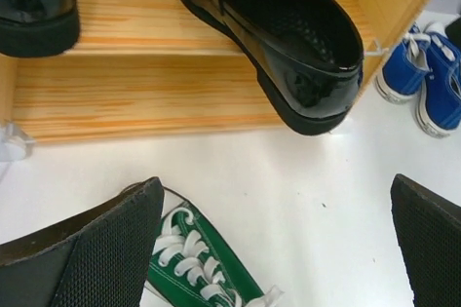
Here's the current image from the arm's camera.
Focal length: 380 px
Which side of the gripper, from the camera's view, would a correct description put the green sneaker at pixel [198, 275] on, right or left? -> left
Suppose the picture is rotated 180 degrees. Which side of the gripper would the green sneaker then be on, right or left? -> right
